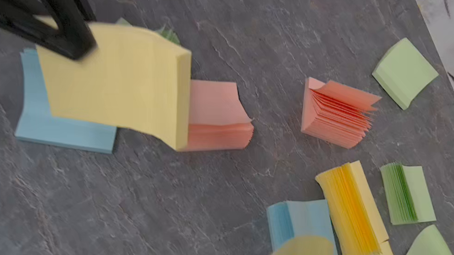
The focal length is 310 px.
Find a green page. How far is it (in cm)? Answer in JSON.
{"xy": [403, 74], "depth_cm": 51.3}
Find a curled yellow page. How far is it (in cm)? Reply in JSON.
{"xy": [127, 85], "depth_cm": 17.7}
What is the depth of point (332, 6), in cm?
54.1
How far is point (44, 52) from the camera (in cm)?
17.4
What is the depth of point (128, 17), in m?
0.374
